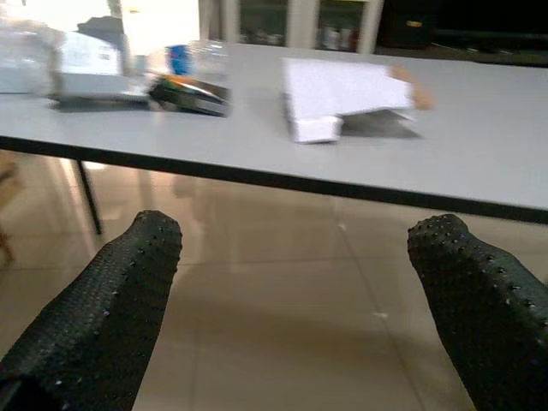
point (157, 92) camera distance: 15 inches
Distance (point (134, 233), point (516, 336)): 3 inches
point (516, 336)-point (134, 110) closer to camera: point (516, 336)
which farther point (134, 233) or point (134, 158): point (134, 158)
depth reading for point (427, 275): 4 inches
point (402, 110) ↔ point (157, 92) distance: 11 inches
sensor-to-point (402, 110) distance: 16 inches
